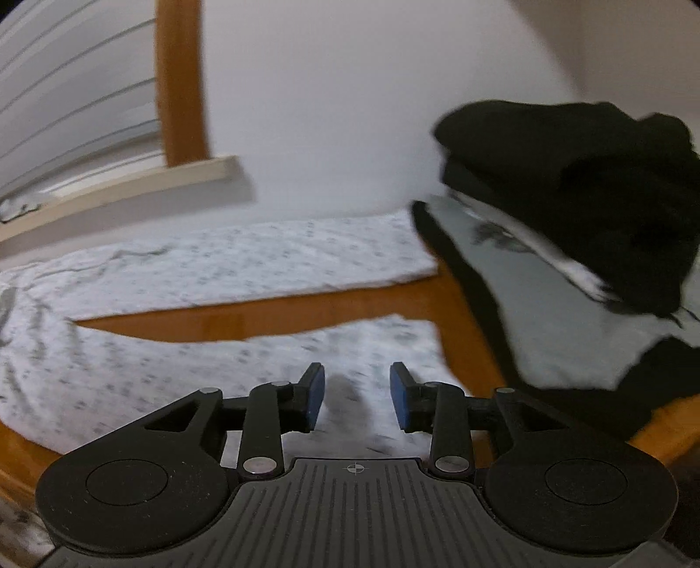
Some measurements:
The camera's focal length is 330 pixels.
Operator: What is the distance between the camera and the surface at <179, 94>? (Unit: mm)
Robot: approx. 335 millimetres
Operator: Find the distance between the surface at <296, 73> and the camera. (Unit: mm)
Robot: approx. 351 millimetres
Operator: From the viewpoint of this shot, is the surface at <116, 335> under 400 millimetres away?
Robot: yes
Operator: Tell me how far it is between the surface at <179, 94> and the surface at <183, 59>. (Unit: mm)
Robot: approx. 52 millimetres
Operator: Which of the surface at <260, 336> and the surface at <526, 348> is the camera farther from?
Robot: the surface at <260, 336>
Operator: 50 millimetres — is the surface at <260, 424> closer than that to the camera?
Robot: no
